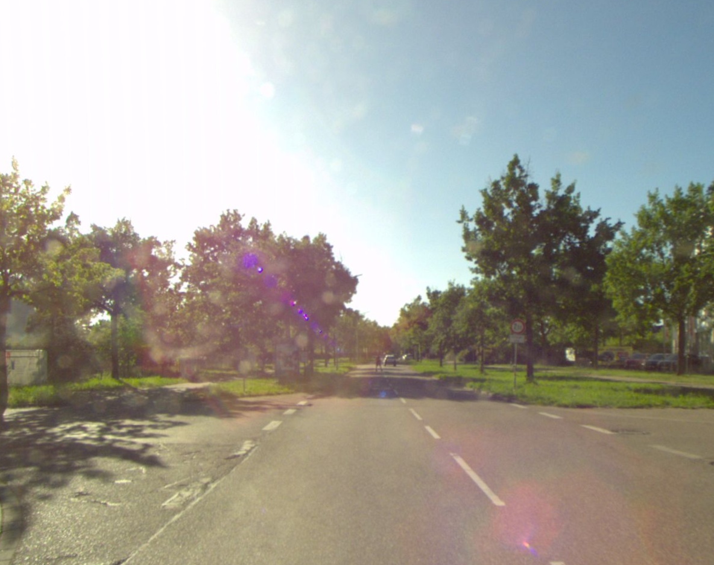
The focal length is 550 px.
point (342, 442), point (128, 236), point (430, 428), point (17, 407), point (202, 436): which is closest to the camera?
point (342, 442)

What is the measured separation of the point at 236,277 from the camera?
35.0m

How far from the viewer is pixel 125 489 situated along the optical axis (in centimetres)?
673

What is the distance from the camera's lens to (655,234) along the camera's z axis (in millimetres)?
33070

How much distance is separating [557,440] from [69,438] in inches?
389

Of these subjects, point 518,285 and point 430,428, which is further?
point 518,285

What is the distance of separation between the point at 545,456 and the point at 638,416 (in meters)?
8.04

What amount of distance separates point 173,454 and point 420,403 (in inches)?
414

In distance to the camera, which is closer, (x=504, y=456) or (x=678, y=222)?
(x=504, y=456)

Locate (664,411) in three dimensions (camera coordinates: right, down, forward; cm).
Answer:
(902, 383, 1578)

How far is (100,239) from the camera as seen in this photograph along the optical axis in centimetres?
2760

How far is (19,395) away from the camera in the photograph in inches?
772

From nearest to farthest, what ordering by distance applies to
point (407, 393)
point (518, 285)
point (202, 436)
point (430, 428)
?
point (202, 436)
point (430, 428)
point (407, 393)
point (518, 285)

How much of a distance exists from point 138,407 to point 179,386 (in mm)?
8333

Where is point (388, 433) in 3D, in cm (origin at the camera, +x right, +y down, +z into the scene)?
(66, 321, 1127)

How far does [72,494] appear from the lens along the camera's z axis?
6567 mm

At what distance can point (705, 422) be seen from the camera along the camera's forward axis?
13.8 m

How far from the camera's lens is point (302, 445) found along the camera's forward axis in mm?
9944

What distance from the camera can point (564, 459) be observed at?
8467 mm

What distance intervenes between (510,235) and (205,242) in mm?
31272

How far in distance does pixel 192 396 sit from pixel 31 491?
1465 cm

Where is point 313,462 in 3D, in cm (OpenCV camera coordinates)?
(-69, 283, 829)

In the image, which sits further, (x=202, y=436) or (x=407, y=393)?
(x=407, y=393)
